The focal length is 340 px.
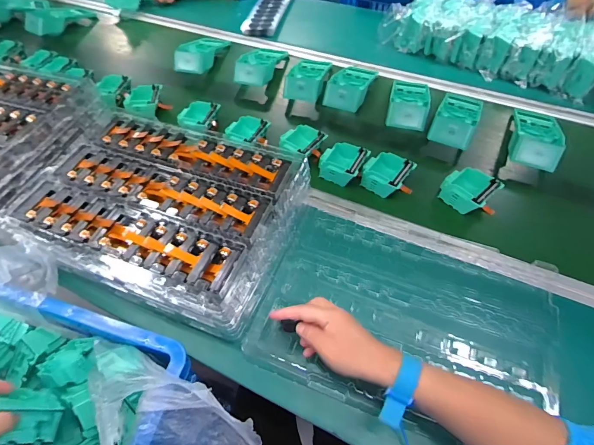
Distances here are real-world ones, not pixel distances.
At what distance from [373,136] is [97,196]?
523 millimetres

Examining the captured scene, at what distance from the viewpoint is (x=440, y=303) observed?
48.0cm

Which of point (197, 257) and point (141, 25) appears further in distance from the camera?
point (141, 25)

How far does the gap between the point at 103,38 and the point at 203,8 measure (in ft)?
1.109

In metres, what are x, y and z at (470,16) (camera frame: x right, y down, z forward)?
(0.444, -0.528, 0.868)

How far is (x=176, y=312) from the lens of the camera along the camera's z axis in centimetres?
47.9

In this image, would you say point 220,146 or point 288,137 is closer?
point 220,146

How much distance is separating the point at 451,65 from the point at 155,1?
966 mm

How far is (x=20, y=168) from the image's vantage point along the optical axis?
52.2cm

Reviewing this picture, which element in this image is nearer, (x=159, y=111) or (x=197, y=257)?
(x=197, y=257)

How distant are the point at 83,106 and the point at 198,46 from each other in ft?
1.479

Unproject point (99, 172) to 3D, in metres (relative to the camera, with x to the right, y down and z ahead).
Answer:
(-0.306, -0.077, 0.534)

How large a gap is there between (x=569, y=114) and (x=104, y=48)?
4.346ft

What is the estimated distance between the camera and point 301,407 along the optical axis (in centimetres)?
43.3

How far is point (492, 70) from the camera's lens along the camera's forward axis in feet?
2.762

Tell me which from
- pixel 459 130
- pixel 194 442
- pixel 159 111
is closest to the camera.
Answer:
pixel 194 442

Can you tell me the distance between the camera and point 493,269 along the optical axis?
20.15 inches

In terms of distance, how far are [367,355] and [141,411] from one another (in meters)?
0.253

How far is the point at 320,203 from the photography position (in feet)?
1.946

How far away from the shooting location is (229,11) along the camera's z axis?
1174mm

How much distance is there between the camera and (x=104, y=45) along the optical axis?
112.0 cm

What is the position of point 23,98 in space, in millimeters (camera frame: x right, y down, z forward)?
(-458, -208, 583)

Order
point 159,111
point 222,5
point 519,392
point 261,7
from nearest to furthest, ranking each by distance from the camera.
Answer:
point 519,392 → point 159,111 → point 261,7 → point 222,5
